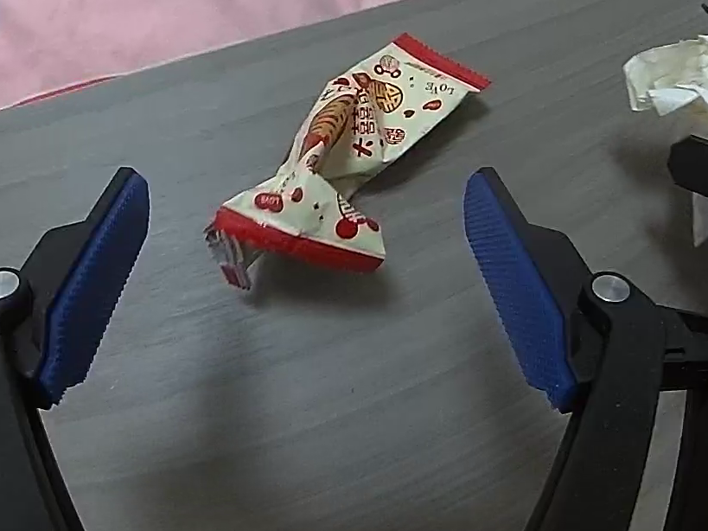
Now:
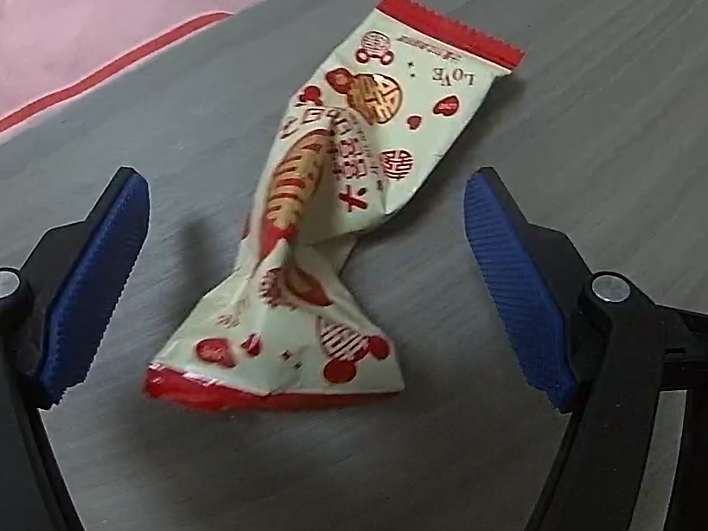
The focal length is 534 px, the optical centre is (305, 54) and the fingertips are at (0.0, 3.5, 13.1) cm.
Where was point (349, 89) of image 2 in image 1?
[367, 87]
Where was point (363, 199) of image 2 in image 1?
[369, 149]
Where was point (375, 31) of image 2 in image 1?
[390, 56]
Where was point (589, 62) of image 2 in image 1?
[539, 102]
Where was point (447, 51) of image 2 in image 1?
[437, 74]
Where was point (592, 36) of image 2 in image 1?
[545, 85]
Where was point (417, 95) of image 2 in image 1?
[413, 98]
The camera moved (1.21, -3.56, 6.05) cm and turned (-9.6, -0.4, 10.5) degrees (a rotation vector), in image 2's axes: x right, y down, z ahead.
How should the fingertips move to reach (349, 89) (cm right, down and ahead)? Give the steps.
Match in image 1: (367, 87)
Lens distortion: small
Without the rotation = (367, 87) rotated by (9.6, 0.4, -10.5) degrees = (368, -15)
Shift in y = -15 − 89 = -104 px
Pixels from centre = -15 − 54 = -69 px
Depth = (focal length × move down − pixels from centre × move ahead) ÷ shift = (534 × (-3.56) − (-69) × 6.05) ÷ (-104) = (-1901.04 − (-417.45)) ÷ (-104) = -1483.59 ÷ (-104) = 14.3 cm
Right of the camera = (x − centre x) × depth ÷ focal length = (349 − 305) × 14.3 ÷ 534 = 1.2 cm
Down from the camera = (y − centre y) × depth ÷ focal length = (89 − 54) × 14.3 ÷ 534 = 0.9 cm
From the fingertips = (right, down, depth) − fingertips = (1.2, 0.9, 14.3) − (0.0, 3.5, 13.1) = (1.2, -2.6, 1.2) cm
Would closing now pinch that exact spot? no
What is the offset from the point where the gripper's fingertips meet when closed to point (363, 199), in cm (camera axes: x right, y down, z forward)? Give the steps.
Match in image 1: (369, 149)
Lens distortion: small
Without the rotation = (369, 149) rotated by (9.6, 0.4, -10.5) degrees = (380, 46)
Shift in y = 46 − 199 = -153 px
Pixels from centre = 46 − 54 = -8 px
Depth = (focal length × move down − pixels from centre × move ahead) ÷ shift = (534 × (-3.56) − (-8) × 6.05) ÷ (-153) = (-1901.04 − (-48.4)) ÷ (-153) = -1852.64 ÷ (-153) = 12.1 cm
Right of the camera = (x − centre x) × depth ÷ focal length = (363 − 305) × 12.1 ÷ 534 = 1.3 cm
Down from the camera = (y − centre y) × depth ÷ focal length = (199 − 54) × 12.1 ÷ 534 = 3.3 cm
From the fingertips = (right, down, depth) − fingertips = (1.3, 3.3, 12.1) − (0.0, 3.5, 13.1) = (1.3, -0.2, -1.0) cm
Would closing now pinch that exact spot? yes
